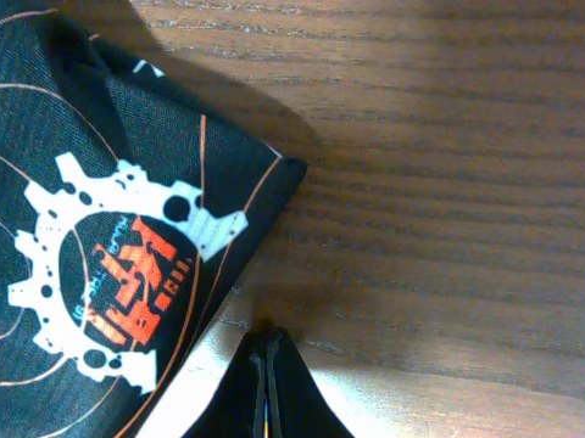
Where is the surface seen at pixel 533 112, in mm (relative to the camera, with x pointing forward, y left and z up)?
(84, -49, 22)

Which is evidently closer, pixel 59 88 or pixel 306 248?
pixel 59 88

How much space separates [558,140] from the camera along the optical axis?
0.280ft

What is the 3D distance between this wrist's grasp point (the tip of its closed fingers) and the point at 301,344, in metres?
0.01

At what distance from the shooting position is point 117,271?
0.243ft

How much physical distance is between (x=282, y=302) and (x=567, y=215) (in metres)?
0.07

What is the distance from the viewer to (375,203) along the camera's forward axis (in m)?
0.09

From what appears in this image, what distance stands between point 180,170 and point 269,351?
40 millimetres

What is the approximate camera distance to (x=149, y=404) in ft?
0.27

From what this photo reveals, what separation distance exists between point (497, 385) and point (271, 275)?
0.194 ft

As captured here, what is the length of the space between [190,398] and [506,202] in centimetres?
8.9

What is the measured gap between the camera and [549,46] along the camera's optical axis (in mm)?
82

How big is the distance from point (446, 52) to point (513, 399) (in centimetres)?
8.1

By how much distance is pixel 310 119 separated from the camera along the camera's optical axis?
8.6 centimetres

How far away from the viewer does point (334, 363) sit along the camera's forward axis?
0.317 ft

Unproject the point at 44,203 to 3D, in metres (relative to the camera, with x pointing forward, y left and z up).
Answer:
(0.074, 0.049, 0.003)

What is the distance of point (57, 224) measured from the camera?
74mm

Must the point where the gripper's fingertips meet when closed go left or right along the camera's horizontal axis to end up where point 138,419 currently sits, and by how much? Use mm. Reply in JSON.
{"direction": "left", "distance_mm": 26}

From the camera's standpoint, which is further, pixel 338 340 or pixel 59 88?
pixel 338 340

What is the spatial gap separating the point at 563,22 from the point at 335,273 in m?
0.07

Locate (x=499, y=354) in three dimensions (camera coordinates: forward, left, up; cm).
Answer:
(9.4, -4.8, -3.1)

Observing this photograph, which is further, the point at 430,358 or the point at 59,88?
the point at 430,358

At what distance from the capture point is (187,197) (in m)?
0.07

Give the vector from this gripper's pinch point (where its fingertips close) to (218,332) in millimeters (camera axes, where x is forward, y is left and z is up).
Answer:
(2, 11, 6)
